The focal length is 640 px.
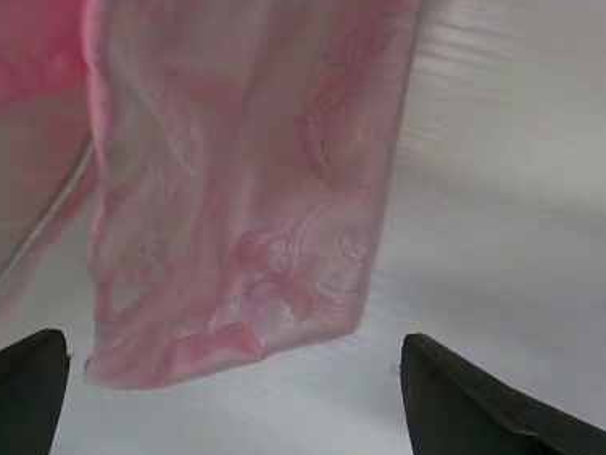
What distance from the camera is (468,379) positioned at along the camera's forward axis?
112mm

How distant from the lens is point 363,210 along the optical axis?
8.37 inches

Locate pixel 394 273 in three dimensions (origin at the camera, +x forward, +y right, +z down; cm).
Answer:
(21.6, 3.0, 1.6)

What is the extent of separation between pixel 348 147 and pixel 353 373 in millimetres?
82

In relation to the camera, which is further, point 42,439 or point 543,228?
point 543,228

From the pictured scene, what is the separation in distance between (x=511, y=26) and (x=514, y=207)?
0.171 ft

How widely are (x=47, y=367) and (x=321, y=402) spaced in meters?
0.130

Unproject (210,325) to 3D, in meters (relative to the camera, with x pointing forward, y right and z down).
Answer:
(0.228, -0.034, 0.035)

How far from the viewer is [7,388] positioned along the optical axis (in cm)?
11.0

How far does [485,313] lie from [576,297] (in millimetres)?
27

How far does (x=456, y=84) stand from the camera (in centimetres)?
19.5

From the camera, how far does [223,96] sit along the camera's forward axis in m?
0.194

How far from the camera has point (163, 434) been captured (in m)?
0.267

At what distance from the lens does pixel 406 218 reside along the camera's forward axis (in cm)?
21.0

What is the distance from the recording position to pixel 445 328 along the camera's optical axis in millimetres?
216

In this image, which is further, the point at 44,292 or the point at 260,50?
the point at 44,292

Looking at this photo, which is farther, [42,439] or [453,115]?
[453,115]

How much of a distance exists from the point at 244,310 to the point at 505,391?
132 millimetres

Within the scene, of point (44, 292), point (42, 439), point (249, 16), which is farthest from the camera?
point (44, 292)

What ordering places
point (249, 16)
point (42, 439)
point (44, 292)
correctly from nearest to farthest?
point (42, 439) < point (249, 16) < point (44, 292)

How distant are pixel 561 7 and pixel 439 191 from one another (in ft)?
0.198

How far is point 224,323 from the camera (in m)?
0.229

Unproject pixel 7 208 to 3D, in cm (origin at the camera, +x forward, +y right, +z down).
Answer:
(26.0, -12.4, -0.8)
